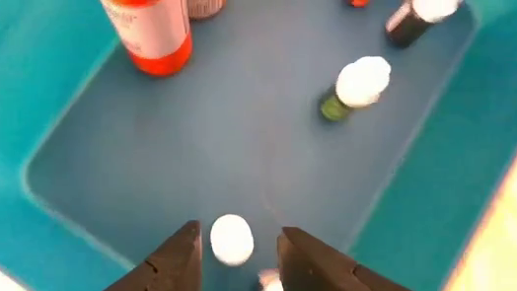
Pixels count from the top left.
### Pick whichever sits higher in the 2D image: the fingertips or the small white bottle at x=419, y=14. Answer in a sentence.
In the 2D image, the small white bottle at x=419, y=14 appears higher than the fingertips.

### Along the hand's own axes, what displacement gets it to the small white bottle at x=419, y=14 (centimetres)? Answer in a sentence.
It needs 9.2 cm to the right, 8.0 cm up and 8.1 cm forward.

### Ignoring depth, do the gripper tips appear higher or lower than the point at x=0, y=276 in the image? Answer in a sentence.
In the image, the gripper tips appear higher than the point at x=0, y=276.

